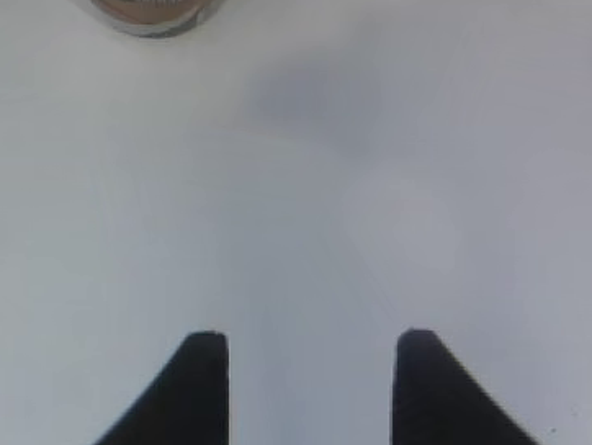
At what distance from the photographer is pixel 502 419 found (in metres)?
0.093

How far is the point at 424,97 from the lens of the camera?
1.152ft

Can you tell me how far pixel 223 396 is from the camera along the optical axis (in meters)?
0.108

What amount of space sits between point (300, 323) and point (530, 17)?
0.572ft

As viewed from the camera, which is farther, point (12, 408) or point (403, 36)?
point (403, 36)

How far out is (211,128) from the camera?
0.333 m

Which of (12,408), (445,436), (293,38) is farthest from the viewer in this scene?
(293,38)

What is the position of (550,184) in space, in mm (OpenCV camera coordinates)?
(113, -17, 358)

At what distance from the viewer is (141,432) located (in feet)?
0.294

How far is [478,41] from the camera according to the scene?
35.8cm

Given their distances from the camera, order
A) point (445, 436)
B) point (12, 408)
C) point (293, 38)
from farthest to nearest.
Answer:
point (293, 38), point (12, 408), point (445, 436)

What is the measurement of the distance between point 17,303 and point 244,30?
0.144 metres

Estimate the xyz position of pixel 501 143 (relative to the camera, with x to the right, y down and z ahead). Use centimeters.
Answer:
(9.1, -3.5, 35.5)

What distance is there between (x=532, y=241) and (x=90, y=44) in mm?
206

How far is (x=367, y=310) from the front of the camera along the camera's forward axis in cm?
33.8

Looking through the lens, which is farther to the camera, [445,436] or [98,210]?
[98,210]

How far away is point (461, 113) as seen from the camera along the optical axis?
35.4 centimetres

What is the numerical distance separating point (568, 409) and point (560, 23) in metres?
0.172

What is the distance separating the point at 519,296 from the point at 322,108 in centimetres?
11.7

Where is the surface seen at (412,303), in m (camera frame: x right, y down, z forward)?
(0.049, 0.034, 0.341)

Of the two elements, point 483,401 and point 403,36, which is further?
point 403,36

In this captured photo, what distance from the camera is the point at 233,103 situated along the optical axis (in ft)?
1.101

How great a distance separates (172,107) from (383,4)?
105 millimetres
